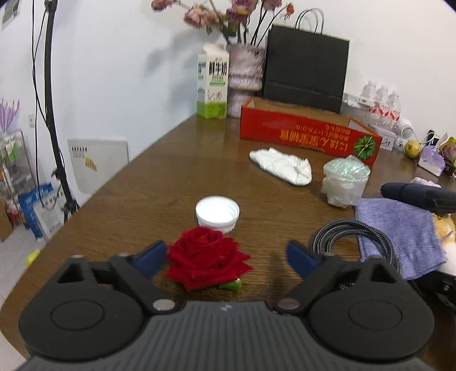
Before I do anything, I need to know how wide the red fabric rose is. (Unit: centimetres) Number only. 4.9
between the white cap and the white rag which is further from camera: white rag
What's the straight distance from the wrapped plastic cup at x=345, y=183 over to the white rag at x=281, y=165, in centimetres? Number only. 11.0
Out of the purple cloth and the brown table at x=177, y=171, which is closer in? purple cloth
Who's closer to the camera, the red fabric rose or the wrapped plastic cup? red fabric rose
